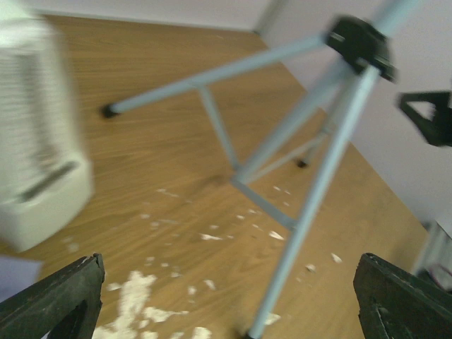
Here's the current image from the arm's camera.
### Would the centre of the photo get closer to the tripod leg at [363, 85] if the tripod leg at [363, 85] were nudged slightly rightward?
no

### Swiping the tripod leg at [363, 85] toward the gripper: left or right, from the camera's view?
left

